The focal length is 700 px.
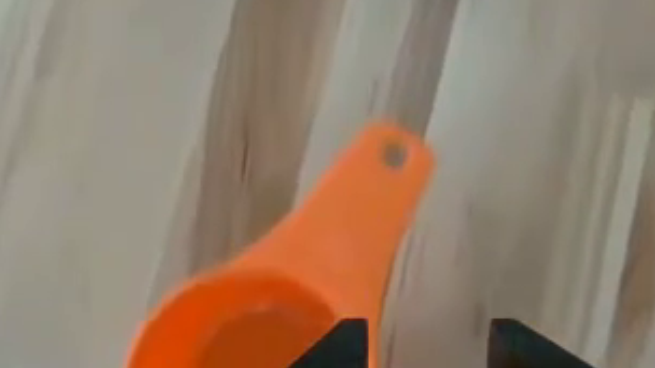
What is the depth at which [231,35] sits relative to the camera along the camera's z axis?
11.41 inches

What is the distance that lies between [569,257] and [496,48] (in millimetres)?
90

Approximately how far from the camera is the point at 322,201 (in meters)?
0.234

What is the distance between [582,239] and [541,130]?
47 mm

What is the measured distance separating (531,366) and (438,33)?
0.723 ft

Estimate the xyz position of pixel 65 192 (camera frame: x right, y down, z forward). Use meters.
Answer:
(-0.102, 0.004, 0.281)

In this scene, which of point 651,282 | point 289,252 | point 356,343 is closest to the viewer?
point 356,343

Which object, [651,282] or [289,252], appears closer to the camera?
[289,252]

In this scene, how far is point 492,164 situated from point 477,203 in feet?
0.055

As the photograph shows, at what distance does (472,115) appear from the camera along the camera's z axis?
28.0 centimetres

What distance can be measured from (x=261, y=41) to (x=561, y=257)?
14.8 cm

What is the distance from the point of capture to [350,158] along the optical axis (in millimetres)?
245

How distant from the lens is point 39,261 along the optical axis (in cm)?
27.7

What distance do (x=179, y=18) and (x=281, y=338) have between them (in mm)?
135

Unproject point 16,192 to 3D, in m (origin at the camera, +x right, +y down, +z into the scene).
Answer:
(-0.122, 0.004, 0.282)

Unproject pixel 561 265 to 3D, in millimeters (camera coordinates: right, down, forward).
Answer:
(92, 32, 268)

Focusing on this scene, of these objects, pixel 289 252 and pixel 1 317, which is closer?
pixel 289 252

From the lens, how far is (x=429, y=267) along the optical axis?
270 mm

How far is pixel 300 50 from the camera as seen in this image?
0.288 m

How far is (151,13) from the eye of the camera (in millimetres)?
293

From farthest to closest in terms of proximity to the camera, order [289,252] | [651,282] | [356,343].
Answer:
[651,282] → [289,252] → [356,343]

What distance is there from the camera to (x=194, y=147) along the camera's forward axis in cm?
28.2
